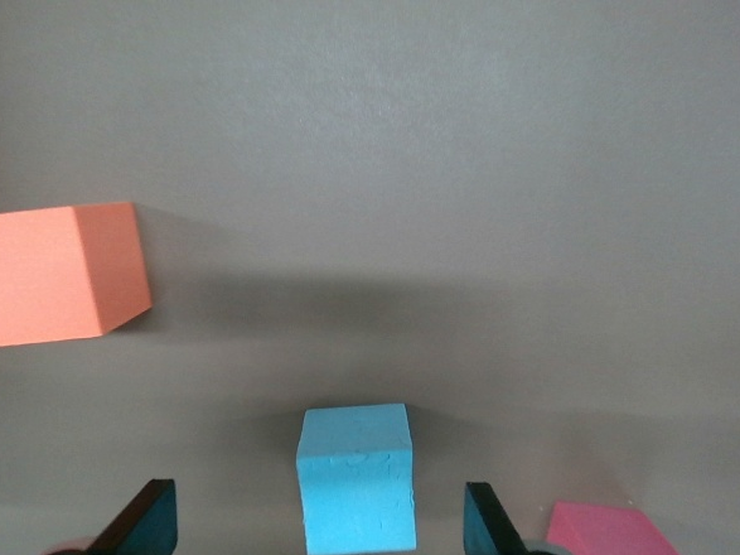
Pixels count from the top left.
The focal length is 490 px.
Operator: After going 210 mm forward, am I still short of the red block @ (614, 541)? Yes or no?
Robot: No
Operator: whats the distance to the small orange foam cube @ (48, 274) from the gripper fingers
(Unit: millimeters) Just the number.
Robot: 162
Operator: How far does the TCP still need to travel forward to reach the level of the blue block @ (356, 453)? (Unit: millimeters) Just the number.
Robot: 82
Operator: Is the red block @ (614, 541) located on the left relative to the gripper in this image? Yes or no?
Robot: No
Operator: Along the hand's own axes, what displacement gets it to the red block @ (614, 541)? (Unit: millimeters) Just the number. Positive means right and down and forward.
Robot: [165, 86, 115]
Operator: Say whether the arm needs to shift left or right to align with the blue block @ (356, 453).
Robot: right
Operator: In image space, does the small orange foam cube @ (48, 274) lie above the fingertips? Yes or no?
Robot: Yes
